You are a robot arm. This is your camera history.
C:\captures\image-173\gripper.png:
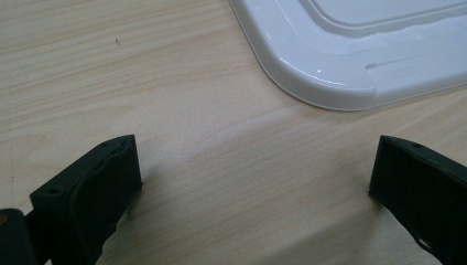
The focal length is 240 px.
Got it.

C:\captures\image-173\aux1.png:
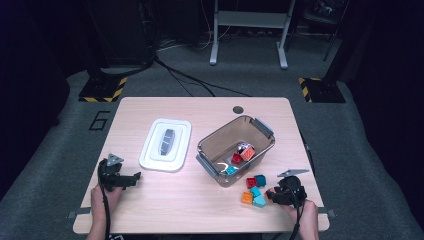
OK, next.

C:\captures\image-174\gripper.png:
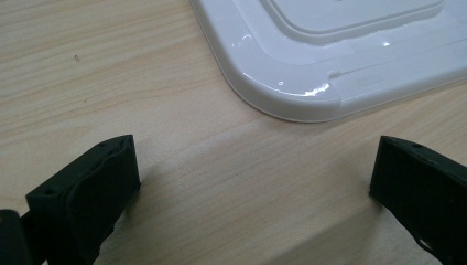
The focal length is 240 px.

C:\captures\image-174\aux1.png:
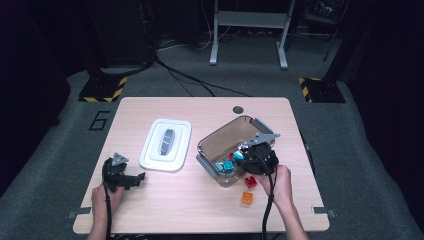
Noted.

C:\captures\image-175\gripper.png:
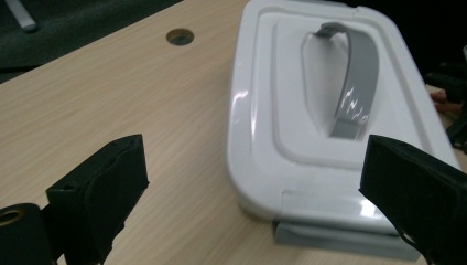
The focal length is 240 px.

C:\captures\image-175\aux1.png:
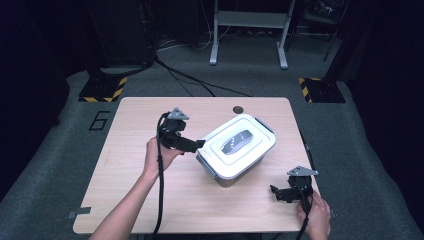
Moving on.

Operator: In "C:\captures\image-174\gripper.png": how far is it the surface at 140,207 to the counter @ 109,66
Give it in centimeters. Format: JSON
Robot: {"result_cm": 7.6}
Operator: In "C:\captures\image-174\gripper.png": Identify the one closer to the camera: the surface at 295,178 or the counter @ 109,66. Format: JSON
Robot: {"result": "surface at 295,178"}
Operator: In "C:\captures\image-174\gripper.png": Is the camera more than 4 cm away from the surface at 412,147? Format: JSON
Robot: {"result": true}
